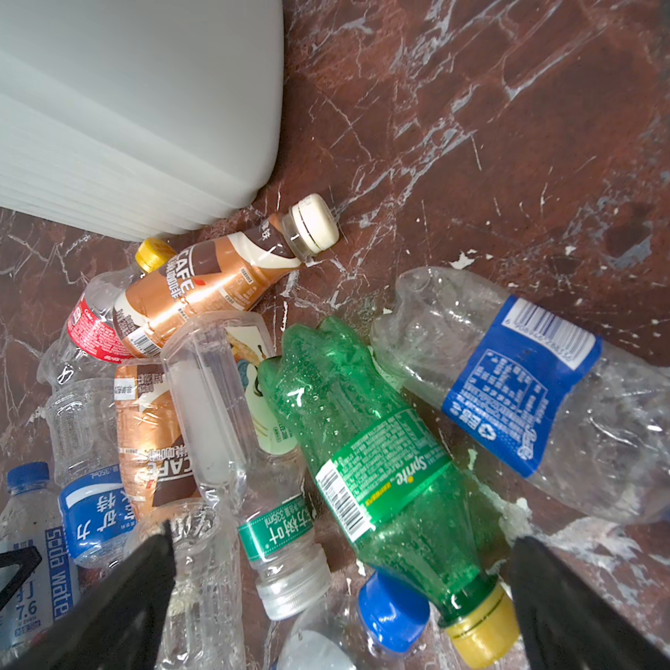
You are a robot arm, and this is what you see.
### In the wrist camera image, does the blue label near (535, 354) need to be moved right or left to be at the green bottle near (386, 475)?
Left

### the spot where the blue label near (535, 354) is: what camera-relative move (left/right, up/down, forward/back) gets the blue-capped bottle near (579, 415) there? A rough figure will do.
1 inch to the left, 1 inch up and 0 inches back

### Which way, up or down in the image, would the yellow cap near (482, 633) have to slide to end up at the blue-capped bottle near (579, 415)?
Up

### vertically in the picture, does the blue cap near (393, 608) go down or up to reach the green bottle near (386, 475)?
Up

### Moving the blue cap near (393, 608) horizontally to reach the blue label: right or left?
Right

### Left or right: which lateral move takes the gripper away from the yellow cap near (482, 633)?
Left

